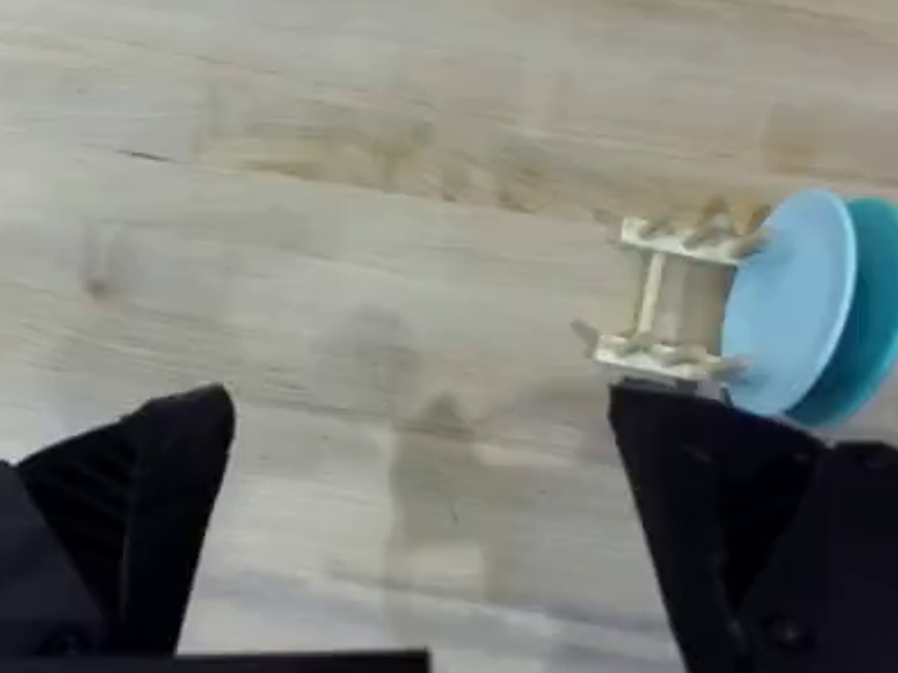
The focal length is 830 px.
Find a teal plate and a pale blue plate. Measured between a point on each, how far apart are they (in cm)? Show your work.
Teal plate: pixel (885, 295), depth ≈ 36.8 cm
Pale blue plate: pixel (787, 306), depth ≈ 41.2 cm
Gap across the image ≈ 2.4 cm
Depth gap = 41.2 - 36.8 = 4.4 cm
Straight-line distance = √(gap across the image² + depth gap²) = √(2.4² + 4.4²) = 5.0 cm
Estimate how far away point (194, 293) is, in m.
0.496
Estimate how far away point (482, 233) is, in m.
0.489
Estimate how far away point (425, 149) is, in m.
0.496
